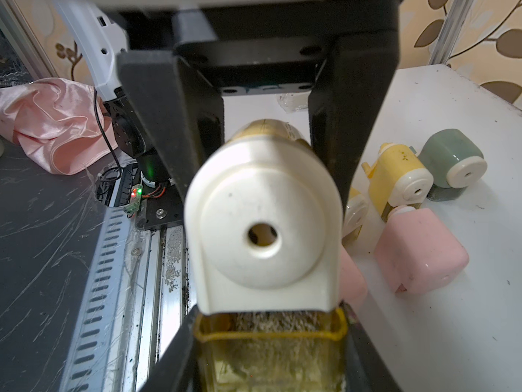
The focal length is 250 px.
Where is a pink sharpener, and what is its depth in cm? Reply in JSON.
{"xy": [421, 255], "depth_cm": 23.6}
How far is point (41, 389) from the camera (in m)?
0.23
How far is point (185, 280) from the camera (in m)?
0.30
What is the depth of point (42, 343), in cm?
25.5
